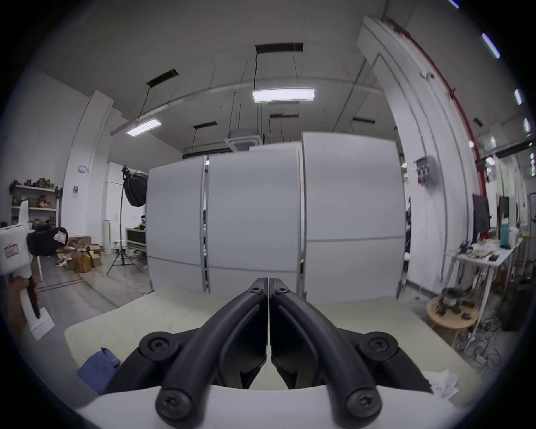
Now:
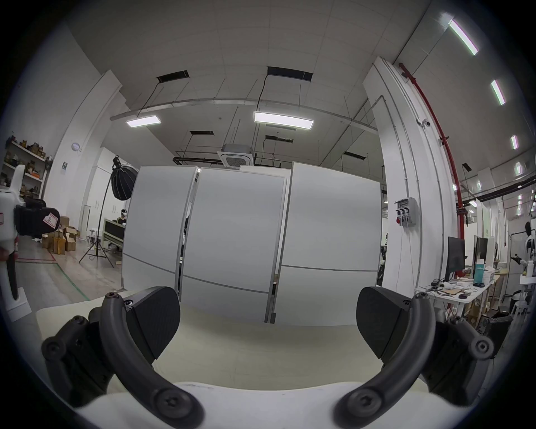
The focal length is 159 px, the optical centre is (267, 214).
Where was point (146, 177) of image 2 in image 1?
[156, 177]
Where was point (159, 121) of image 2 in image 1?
[159, 124]
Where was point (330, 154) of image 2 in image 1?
[339, 122]
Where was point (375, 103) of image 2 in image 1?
[374, 63]
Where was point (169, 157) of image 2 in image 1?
[177, 156]
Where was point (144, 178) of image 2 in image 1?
[154, 178]
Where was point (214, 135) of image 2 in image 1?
[218, 125]
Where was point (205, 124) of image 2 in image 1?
[206, 116]
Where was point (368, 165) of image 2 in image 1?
[379, 128]
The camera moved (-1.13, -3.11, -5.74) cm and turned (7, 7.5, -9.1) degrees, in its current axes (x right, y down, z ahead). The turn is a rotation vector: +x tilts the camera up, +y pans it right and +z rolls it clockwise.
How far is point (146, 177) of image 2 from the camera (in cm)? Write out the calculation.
Same point in image 1: (156, 177)
Lens distortion: too large to triangulate
Depth by eye ≈ 165.7 cm
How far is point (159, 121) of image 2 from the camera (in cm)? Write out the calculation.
Same point in image 1: (159, 124)
Lens distortion: too large to triangulate
Depth by eye ≈ 295.1 cm
